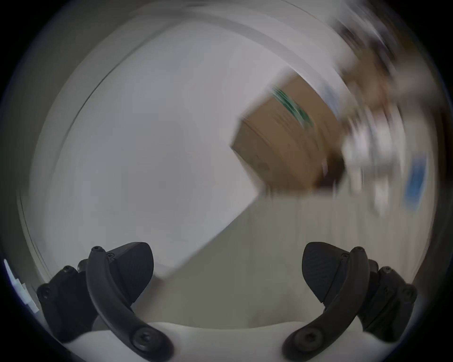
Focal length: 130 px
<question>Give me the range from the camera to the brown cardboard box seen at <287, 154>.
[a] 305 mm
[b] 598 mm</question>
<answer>[b]</answer>
